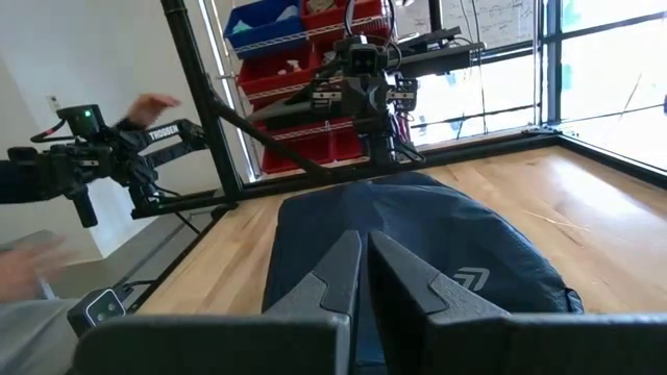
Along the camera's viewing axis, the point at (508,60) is 3.088 meters out.
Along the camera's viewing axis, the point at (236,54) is 2.571 meters out.
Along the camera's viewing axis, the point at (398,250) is 0.087 meters out.
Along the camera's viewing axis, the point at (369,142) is 0.746 meters out.
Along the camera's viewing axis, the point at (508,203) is 0.488 meters out.
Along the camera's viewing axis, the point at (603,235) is 0.369 meters out.
